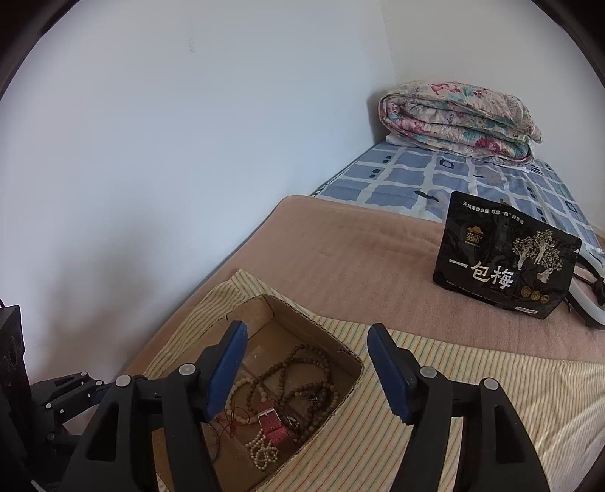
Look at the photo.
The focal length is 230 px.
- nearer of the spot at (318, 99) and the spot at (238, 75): spot at (238, 75)
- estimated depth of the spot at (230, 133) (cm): 39.5
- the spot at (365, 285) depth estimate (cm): 36.0
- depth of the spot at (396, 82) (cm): 100.0
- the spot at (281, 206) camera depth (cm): 55.6
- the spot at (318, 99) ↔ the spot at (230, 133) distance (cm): 34.1
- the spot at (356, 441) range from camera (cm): 19.6
